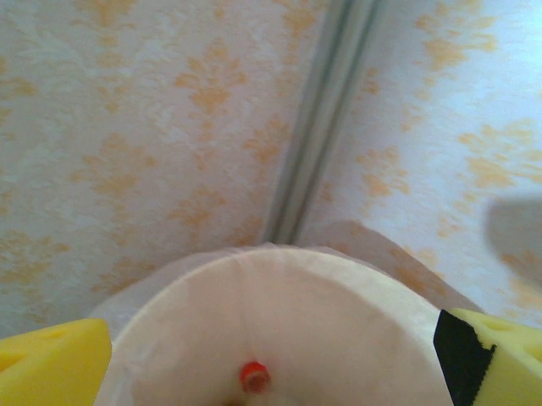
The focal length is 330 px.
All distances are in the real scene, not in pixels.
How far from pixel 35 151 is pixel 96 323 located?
0.500 ft

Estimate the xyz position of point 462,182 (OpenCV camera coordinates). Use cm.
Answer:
(15.0, -1.7, 25.4)

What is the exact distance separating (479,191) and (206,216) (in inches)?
9.22

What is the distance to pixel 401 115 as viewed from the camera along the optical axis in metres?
0.28

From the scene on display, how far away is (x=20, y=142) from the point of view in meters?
0.19

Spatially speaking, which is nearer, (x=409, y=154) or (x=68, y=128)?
(x=68, y=128)

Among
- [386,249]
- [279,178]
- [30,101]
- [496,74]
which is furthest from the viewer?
[279,178]

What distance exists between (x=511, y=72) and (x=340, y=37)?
12.4cm

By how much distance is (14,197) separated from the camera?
204 mm

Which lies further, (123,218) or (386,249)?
(386,249)

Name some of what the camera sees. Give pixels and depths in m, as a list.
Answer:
- bin (279,264): 0.267 m
- red cap (254,375): 0.341 m

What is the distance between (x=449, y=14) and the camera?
0.23 metres

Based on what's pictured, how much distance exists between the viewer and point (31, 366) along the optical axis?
67mm

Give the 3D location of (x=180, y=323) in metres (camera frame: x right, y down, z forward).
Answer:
(-0.057, 0.080, 0.221)

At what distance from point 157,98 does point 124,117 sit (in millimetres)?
26

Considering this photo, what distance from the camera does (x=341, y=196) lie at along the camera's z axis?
35.0cm

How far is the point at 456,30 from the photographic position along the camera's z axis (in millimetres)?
231

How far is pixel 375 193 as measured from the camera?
31.8 cm
